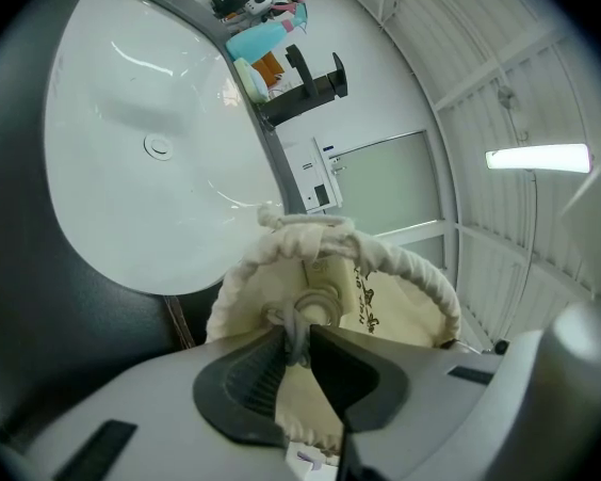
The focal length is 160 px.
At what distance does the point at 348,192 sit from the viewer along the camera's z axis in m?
2.607

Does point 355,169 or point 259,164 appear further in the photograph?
point 355,169

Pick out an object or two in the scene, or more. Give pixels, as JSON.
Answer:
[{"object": "grey cord", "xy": [295, 329]}]

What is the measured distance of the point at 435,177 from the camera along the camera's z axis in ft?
7.200

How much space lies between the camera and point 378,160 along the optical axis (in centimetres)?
233.8

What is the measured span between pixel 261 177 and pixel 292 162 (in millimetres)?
2073

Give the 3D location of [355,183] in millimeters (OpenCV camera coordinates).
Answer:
(911, -941, 2539)

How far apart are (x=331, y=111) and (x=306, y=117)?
0.412m

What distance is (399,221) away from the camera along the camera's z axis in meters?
2.591

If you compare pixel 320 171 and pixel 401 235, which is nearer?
pixel 320 171

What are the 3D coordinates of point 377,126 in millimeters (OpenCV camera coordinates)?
(1200, -1770, 2084)

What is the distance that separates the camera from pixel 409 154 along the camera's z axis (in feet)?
7.185

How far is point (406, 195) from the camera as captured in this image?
2.423 metres

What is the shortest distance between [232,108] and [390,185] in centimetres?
282.3

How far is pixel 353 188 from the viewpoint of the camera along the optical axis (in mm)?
2571

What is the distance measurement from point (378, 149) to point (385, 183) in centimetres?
56.3

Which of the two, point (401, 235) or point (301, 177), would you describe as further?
point (401, 235)

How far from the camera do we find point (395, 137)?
83.28 inches
